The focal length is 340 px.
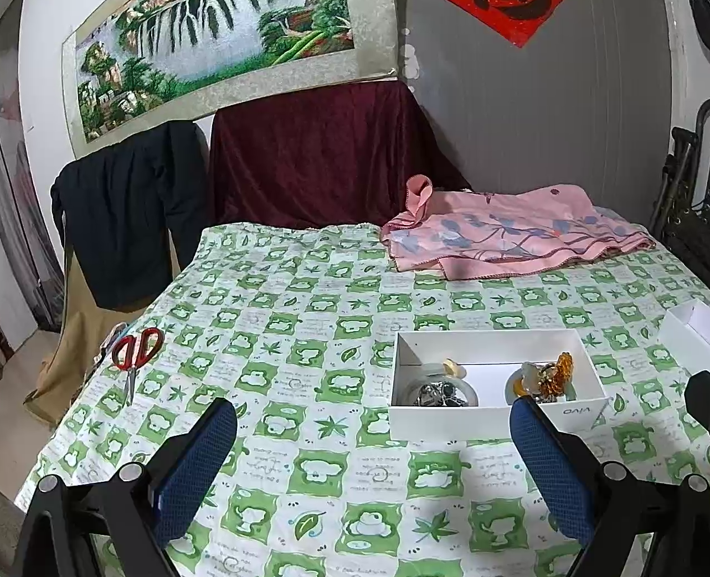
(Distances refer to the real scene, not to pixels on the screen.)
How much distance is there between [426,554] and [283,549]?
0.335ft

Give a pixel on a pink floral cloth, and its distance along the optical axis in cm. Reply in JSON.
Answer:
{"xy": [510, 238], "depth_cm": 52.9}

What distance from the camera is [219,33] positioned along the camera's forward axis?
2.159ft

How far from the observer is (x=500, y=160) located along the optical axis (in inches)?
30.07

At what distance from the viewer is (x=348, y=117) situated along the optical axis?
59.0 centimetres

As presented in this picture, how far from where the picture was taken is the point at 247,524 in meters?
0.21

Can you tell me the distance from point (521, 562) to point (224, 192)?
79.8 cm

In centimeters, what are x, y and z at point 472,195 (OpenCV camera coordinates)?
(27.3, -22.1, 74.8)

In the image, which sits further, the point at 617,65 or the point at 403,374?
the point at 617,65

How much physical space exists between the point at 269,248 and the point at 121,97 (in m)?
0.83

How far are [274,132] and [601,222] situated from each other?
70.3 centimetres

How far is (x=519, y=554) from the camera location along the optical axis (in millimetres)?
161

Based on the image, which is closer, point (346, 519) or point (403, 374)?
point (346, 519)

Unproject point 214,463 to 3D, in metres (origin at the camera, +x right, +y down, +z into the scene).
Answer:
(-0.043, 0.052, 0.087)

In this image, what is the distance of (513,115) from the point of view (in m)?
0.70

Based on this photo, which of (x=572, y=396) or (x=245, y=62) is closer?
(x=572, y=396)

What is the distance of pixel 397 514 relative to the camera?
209 mm

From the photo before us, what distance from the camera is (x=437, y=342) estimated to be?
1.062 ft

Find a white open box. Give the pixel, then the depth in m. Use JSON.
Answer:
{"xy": [494, 424], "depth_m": 0.241}
